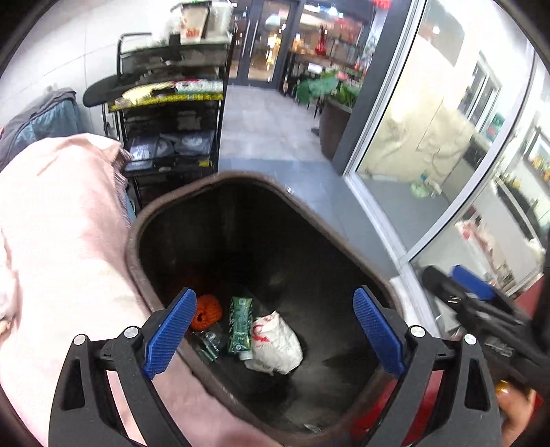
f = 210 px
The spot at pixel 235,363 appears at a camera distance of 0.4 metres.
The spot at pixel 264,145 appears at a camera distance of 1.9 metres.
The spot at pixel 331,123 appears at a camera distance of 1.7 metres.
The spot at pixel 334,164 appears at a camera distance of 1.6 metres.
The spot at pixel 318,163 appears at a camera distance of 1.6 metres.
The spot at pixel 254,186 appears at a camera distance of 0.3 metres.
